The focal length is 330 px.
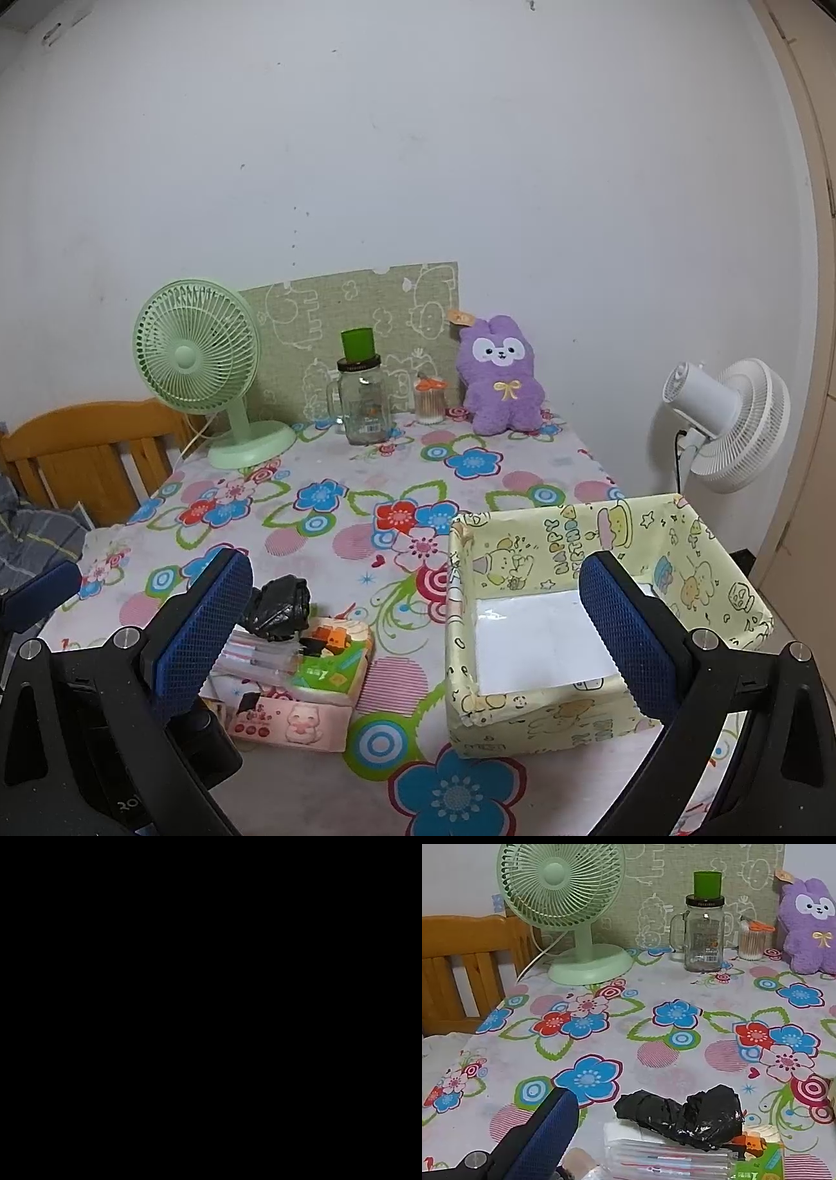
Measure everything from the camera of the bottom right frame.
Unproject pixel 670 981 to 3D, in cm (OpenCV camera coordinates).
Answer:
(7.4, -5.5, 59.1)

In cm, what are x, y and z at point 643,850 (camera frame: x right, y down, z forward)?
(1.6, -34.1, 64.6)

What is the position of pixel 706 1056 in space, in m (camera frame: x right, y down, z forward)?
(0.095, 0.056, 0.399)

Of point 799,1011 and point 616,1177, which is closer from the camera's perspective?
point 616,1177

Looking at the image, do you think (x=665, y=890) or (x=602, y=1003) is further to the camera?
(x=665, y=890)

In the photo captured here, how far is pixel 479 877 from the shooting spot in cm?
70.9

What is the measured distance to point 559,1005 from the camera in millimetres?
546

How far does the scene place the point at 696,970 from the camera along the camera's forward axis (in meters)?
0.615

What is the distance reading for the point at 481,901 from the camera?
2.424 feet

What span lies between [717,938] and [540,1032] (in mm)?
348

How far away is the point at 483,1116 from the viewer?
342 mm

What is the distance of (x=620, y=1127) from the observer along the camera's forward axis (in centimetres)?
29.0

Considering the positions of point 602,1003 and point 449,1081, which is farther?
point 602,1003

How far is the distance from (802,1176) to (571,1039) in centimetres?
33.9

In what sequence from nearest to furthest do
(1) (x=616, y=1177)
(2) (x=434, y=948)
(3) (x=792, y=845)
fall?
(1) (x=616, y=1177)
(3) (x=792, y=845)
(2) (x=434, y=948)

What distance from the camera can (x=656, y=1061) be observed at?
402 millimetres

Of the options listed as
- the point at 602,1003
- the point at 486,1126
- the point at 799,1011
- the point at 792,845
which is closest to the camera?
the point at 486,1126

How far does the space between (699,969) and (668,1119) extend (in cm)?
41.3

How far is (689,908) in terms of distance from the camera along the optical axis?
0.572 m

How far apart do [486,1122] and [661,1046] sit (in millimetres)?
239

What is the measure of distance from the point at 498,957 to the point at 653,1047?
0.561 metres

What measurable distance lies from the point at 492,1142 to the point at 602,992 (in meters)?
0.329

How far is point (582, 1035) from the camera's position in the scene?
0.467m
